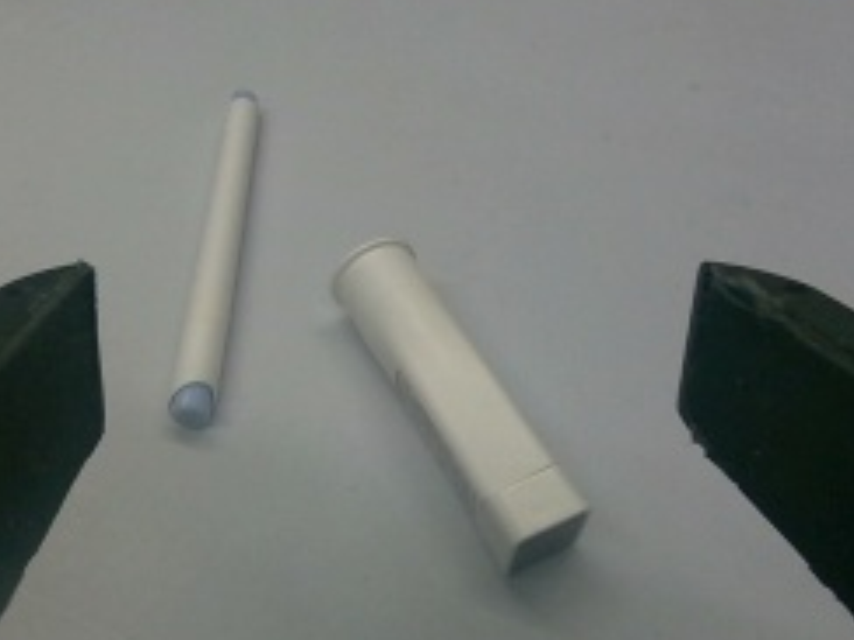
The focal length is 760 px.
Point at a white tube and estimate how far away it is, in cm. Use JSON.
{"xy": [530, 512], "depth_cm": 15.3}
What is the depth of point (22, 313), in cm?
8.0
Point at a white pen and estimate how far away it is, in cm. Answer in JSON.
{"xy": [211, 299], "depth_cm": 21.7}
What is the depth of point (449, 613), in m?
0.161
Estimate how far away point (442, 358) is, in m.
0.180
